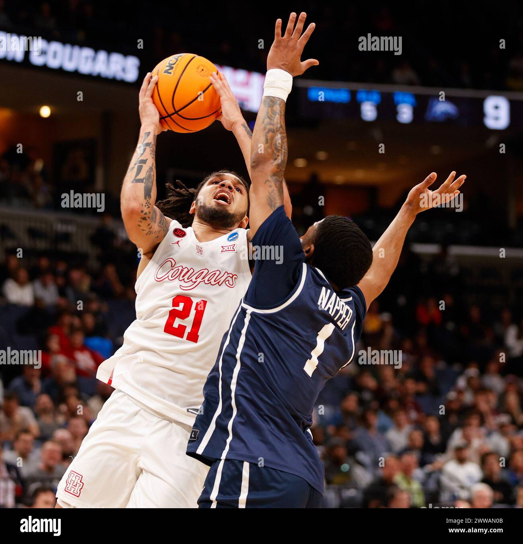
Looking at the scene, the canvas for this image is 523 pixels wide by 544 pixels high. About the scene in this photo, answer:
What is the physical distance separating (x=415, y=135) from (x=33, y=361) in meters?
10.7

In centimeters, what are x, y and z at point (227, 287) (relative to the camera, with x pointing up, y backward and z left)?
(-7, -359, 15)

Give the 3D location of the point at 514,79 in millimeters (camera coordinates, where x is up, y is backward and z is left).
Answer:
(3828, -15844, -5023)

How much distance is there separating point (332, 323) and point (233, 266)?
0.76 meters

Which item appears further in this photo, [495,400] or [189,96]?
[495,400]

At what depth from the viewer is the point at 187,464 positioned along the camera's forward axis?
11.0ft

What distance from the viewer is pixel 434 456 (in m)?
9.40

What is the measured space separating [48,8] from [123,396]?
1056cm

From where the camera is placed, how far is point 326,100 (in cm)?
1416

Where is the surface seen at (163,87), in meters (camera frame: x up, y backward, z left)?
(0.87, -3.74, 0.46)

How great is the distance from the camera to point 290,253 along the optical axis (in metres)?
2.87

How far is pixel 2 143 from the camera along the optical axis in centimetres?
1650

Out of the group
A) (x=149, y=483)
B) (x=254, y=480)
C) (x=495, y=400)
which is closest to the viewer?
(x=254, y=480)

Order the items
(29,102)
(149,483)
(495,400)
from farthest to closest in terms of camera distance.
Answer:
(29,102) → (495,400) → (149,483)

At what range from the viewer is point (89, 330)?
9.57 m

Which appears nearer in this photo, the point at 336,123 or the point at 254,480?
the point at 254,480

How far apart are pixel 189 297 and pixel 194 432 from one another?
2.58 ft

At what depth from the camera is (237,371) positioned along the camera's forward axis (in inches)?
115

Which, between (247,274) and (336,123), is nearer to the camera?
(247,274)

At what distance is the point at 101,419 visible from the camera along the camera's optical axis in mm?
3506

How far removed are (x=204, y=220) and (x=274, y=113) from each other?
85 centimetres

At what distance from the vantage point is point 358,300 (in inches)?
132

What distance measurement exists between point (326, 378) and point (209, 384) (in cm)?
46
